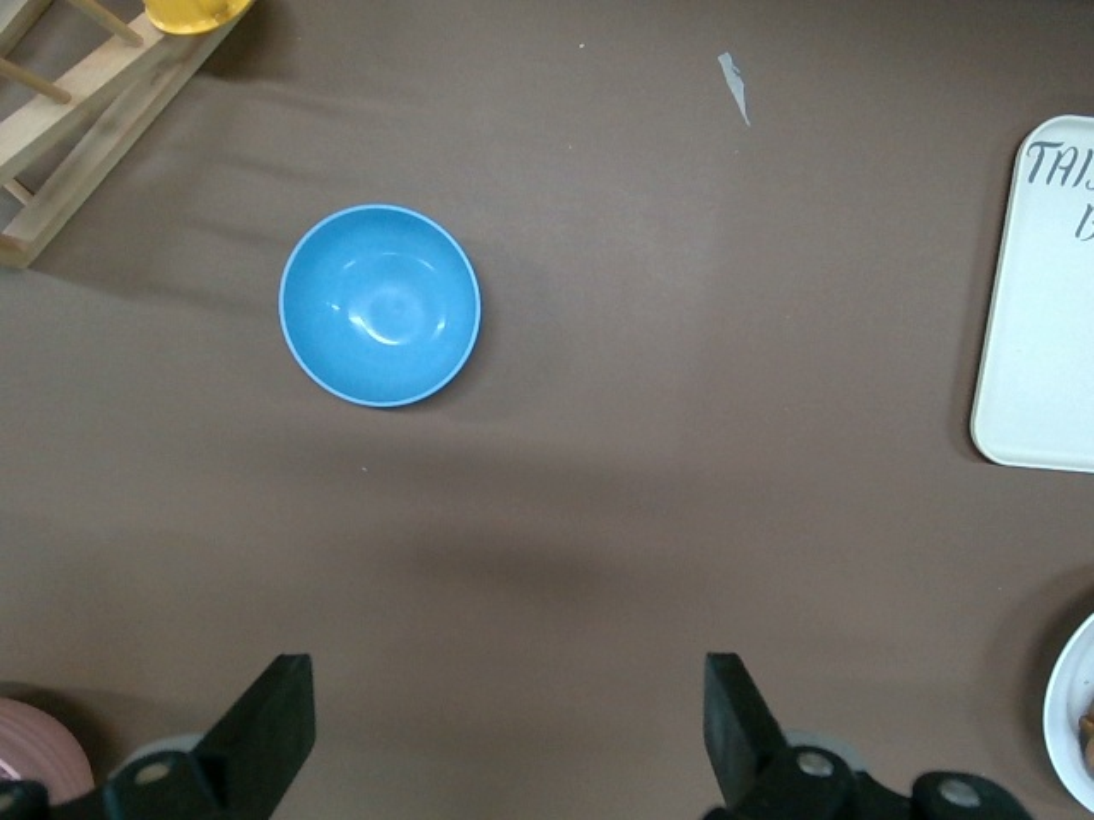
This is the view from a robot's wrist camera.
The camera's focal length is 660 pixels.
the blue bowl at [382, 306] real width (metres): 0.134
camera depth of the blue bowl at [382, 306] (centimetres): 48.1
